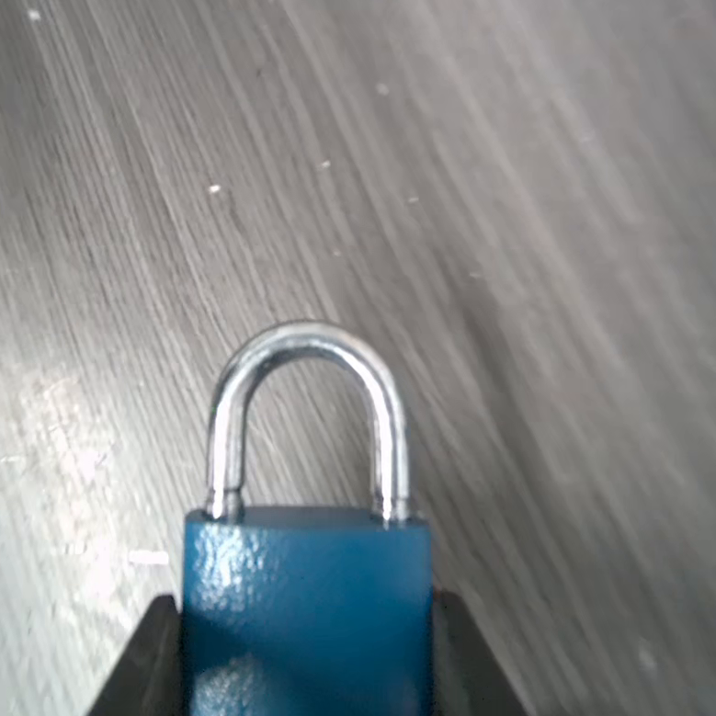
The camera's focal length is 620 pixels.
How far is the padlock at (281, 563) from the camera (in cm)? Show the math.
Physical span ≈ 3.6 cm
Edge pixels: (184, 563), (430, 563)
Span in the image = 430 - 184 = 246 px
Distance = focal length × physical span / span in the image = 620 × 3.6 / 246 = 9.1 cm
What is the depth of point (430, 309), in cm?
14.1
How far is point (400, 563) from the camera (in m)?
0.09
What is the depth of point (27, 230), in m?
0.15
